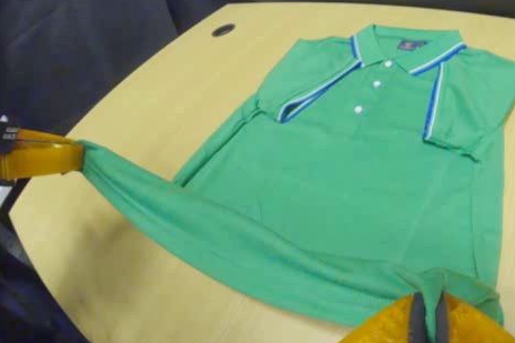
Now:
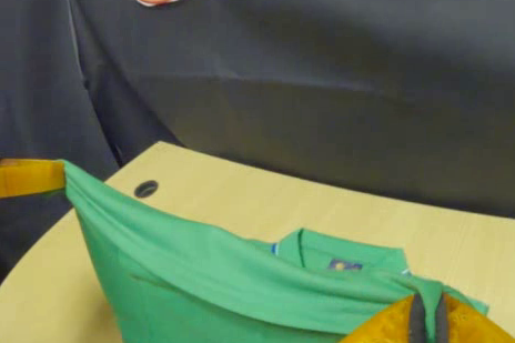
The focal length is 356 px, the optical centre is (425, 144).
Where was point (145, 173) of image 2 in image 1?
[221, 21]
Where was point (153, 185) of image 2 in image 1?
[230, 27]
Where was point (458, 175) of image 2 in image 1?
out of view
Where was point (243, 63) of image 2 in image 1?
out of view
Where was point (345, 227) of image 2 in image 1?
[410, 29]
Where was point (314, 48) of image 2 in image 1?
out of view
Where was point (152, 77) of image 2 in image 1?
out of view
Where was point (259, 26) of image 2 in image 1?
out of view
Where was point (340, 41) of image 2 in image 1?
out of view
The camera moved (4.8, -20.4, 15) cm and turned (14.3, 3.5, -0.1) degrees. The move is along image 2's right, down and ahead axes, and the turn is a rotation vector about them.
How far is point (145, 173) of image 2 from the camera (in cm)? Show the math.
In image 1: (221, 21)
Lens distortion: too large to triangulate
Estimated depth ≈ 56.3 cm
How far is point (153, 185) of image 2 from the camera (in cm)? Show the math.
In image 1: (230, 27)
Lens distortion: too large to triangulate
Estimated depth ≈ 53.0 cm
